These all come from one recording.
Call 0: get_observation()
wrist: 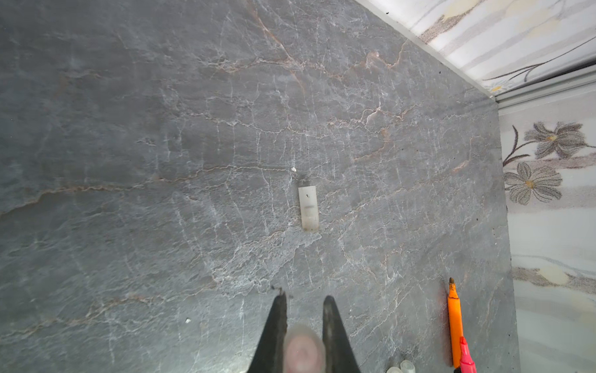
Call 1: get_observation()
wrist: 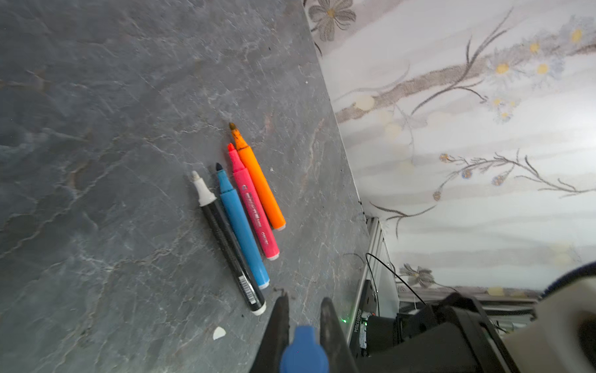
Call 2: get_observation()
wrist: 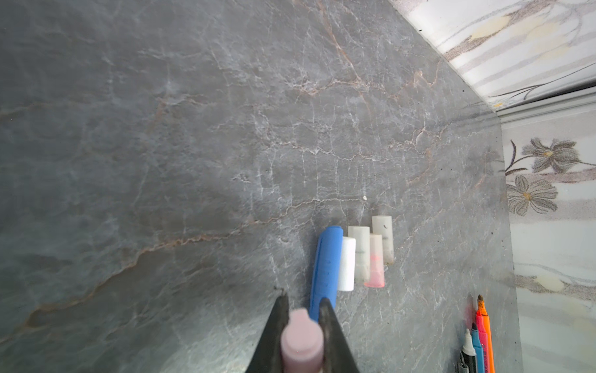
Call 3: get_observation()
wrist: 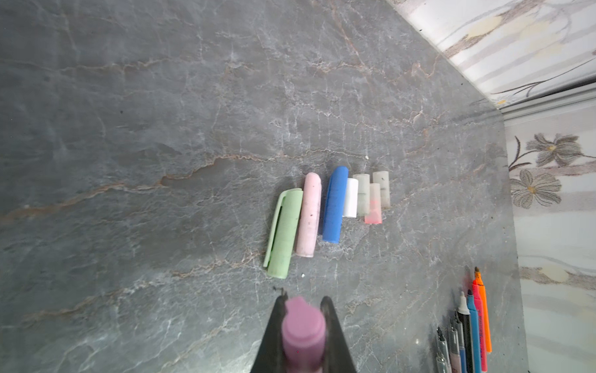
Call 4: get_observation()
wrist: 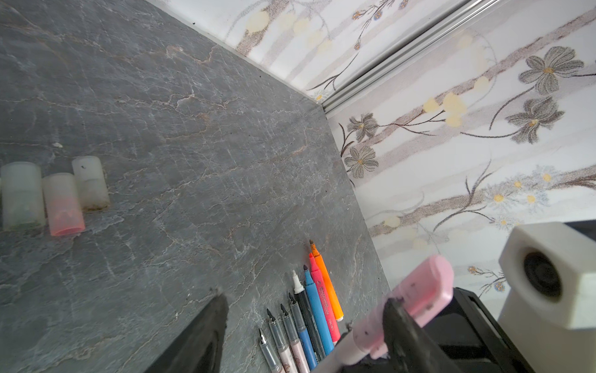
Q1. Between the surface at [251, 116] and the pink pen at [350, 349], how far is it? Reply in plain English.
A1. A string stretched from the pink pen at [350, 349] to the surface at [251, 116] would measure 32.9 cm.

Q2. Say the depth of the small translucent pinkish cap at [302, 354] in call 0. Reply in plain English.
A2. Measured from the camera, the small translucent pinkish cap at [302, 354] in call 0 is 6.5 cm away.

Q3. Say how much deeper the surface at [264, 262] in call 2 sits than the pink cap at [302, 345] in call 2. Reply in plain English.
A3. The distance from the camera to the surface at [264, 262] in call 2 minus the distance to the pink cap at [302, 345] in call 2 comes out to 5.4 cm.

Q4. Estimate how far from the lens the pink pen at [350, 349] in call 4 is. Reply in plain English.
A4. The pink pen at [350, 349] in call 4 has a depth from the camera of 11.2 cm.

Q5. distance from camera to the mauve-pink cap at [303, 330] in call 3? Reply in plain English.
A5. The mauve-pink cap at [303, 330] in call 3 appears at a camera distance of 6.6 cm.

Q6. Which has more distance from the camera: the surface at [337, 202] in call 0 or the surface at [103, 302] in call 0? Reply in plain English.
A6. Between the surface at [103, 302] in call 0 and the surface at [337, 202] in call 0, the more distant from the lens is the surface at [337, 202] in call 0.

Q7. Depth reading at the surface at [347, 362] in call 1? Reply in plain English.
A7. The surface at [347, 362] in call 1 lies at roughly 6.2 cm from the camera.

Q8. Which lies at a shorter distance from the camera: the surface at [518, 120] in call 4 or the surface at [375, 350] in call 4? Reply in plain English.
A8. Depth-wise, of the surface at [518, 120] in call 4 and the surface at [375, 350] in call 4, the nearer is the surface at [375, 350] in call 4.

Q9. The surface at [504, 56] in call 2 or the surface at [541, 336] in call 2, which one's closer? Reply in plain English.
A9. Checking the surface at [541, 336] in call 2 against the surface at [504, 56] in call 2, the one with less depth is the surface at [504, 56] in call 2.

